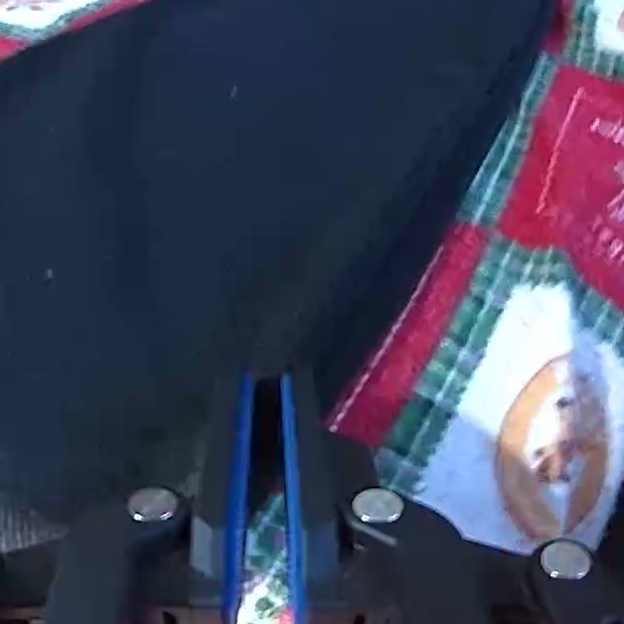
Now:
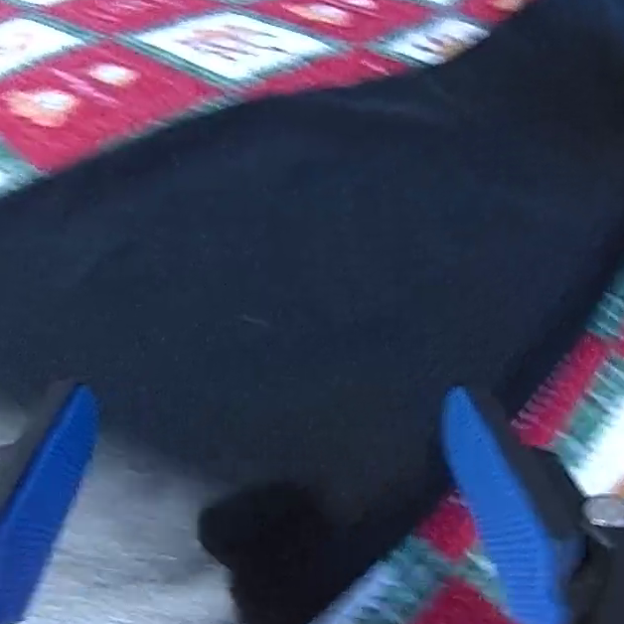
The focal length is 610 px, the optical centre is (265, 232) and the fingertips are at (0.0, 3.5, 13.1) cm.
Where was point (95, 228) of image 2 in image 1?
out of view
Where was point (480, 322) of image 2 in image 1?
[312, 227]
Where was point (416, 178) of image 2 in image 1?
[224, 86]
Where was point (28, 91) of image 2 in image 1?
out of view
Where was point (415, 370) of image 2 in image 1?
[237, 295]
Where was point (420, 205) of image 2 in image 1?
[229, 113]
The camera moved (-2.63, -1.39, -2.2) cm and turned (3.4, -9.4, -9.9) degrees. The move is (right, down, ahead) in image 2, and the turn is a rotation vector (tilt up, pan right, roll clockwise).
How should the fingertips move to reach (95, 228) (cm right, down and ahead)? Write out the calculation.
Match in image 1: out of view, so can't triangulate
Depth by eye: about 18.7 cm
Right of the camera: about -5.4 cm
Down from the camera: about -0.1 cm
From the fingertips = (right, down, depth) - fingertips = (-5.4, -0.1, 18.7) - (0.0, 3.5, 13.1) = (-5.4, -3.6, 5.6) cm
Between the fingers? no
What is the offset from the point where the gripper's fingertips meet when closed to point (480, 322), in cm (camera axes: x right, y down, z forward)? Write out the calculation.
Match in image 1: (312, 227)
Lens distortion: too large to triangulate
Depth by eye: about 17.0 cm
Right of the camera: about 6.3 cm
Down from the camera: about 2.6 cm
From the fingertips = (right, down, depth) - fingertips = (6.3, 2.6, 17.0) - (0.0, 3.5, 13.1) = (6.3, -0.9, 3.9) cm
Between the fingers? no
